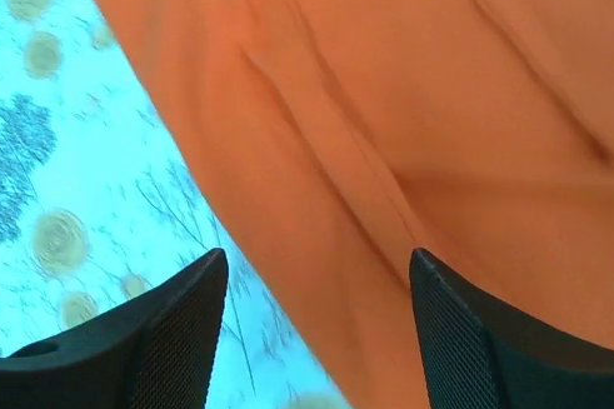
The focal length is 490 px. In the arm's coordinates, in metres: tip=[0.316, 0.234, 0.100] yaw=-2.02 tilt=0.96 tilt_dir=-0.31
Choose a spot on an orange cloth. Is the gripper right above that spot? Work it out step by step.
Orange cloth: pixel (469, 75)
Spot straight below the gripper: (352, 251)
Error right in the image ≈ 0.054 m
Error up in the image ≈ 0.079 m
Image right, in the arm's axes = (cos(yaw), sin(yaw)) = (cos(-2.02), sin(-2.02)) = (-0.434, -0.901)
Image up, in the arm's axes = (-sin(yaw), cos(yaw)) = (0.901, -0.434)
Move = error right × image right + error up × image up = 0.054 × (-0.434, -0.901) + 0.079 × (0.901, -0.434) = (0.048, -0.083) m
New position = tip + move = (0.316, 0.234) + (0.048, -0.083) = (0.364, 0.151) m
Distance to move = √(0.048² + (-0.083)²) = 0.096 m
Lined up (within 0.02 m)? 0.096 ≥ 0.02, so no
